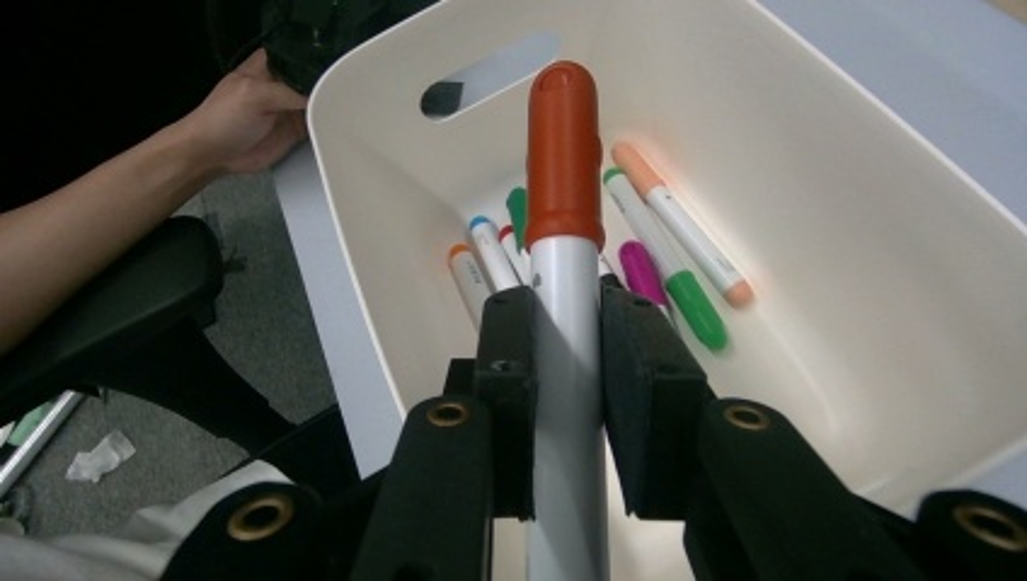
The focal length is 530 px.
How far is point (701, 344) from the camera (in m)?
0.290
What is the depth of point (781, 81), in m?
0.209
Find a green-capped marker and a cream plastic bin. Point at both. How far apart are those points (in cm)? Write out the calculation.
Green-capped marker: at (681, 286), depth ≈ 29.1 cm
Cream plastic bin: at (875, 248), depth ≈ 20.6 cm
Gap in the image plane ≈ 5.2 cm
Depth gap = 29.1 - 20.6 = 8.5 cm
Straight-line distance = √(gap in the image plane² + depth gap²) = √(5.2² + 8.5²) = 10.0 cm
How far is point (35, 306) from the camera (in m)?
0.356
